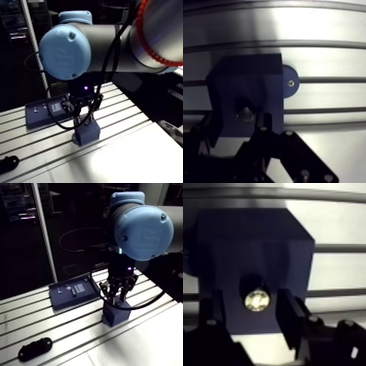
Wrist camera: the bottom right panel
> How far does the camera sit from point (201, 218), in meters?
0.200 meters
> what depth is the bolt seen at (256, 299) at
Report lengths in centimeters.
18.1 centimeters
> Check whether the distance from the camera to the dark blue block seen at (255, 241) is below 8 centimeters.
no
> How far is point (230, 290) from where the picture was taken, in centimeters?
18.2 centimeters
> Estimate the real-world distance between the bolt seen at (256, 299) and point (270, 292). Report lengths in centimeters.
1.3 centimeters
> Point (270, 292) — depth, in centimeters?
18.9 centimeters
